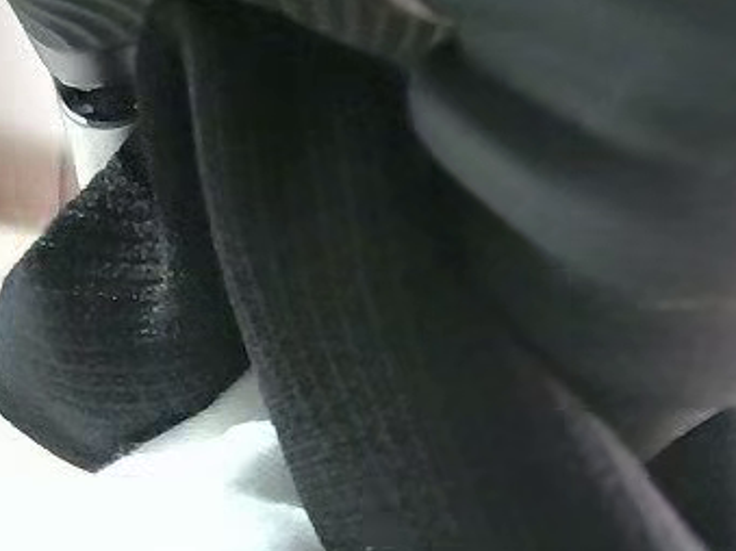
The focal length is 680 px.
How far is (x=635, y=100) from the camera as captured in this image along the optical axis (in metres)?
0.060

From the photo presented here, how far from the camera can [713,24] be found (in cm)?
5.5

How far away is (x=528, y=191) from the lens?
0.216 feet

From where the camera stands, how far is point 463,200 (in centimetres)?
7.2

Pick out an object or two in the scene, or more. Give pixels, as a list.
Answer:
- black fabric (465, 484)

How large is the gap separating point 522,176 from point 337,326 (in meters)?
0.022

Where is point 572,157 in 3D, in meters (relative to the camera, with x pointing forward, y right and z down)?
(0.064, 0.017, -0.010)

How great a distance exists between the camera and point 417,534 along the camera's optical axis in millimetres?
66

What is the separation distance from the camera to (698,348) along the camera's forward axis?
69mm

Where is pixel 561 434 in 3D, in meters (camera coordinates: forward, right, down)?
(0.066, 0.019, 0.016)

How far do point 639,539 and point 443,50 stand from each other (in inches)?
1.98

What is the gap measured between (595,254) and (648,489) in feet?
0.078

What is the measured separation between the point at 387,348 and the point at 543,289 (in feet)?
0.053

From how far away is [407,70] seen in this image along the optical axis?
0.076 meters

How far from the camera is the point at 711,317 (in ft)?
0.222
